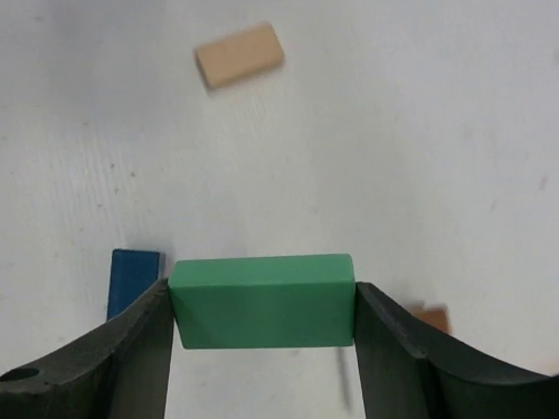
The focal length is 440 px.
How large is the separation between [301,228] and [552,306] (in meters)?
0.190

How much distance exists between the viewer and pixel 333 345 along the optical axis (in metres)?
0.140

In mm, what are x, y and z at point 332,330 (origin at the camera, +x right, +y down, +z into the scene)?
(17, 38, 136)

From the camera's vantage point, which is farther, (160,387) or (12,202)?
(12,202)

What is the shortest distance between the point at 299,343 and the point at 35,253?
0.231 metres

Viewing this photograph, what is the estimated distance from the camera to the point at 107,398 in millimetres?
77

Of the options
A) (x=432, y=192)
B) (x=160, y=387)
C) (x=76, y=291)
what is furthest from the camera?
(x=432, y=192)

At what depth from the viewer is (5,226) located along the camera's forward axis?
0.964 feet

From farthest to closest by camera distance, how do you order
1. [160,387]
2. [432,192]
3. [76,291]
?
[432,192] → [76,291] → [160,387]

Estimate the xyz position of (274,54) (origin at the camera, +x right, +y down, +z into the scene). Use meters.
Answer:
(-0.004, -0.114, 0.327)

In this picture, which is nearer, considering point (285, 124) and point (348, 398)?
point (348, 398)

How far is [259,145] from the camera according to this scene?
1.045 feet

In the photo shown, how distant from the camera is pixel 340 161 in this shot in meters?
0.321

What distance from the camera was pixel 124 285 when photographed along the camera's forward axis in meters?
0.272

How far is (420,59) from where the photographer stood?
0.338 m

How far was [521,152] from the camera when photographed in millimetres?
331

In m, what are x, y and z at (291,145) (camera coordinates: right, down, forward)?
(0.008, -0.046, 0.320)

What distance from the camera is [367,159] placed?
32.3 cm

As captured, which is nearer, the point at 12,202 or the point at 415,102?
the point at 12,202

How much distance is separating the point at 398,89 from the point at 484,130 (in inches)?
2.80

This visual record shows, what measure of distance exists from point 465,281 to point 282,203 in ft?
0.466

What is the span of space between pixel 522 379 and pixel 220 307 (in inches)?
3.47

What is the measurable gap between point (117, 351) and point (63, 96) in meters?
0.283
